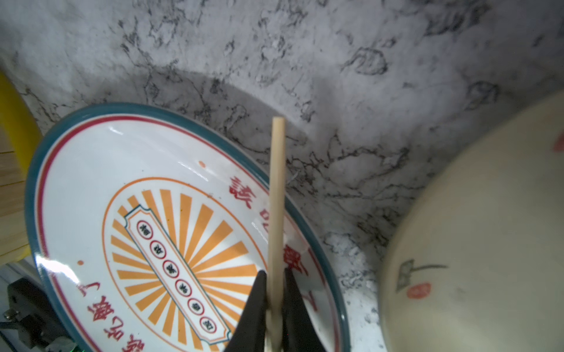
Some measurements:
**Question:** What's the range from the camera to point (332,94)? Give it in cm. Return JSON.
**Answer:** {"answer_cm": 8.2}

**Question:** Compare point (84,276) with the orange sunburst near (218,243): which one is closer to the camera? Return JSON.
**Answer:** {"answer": "orange sunburst near (218,243)"}

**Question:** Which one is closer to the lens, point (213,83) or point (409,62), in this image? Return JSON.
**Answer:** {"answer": "point (409,62)"}

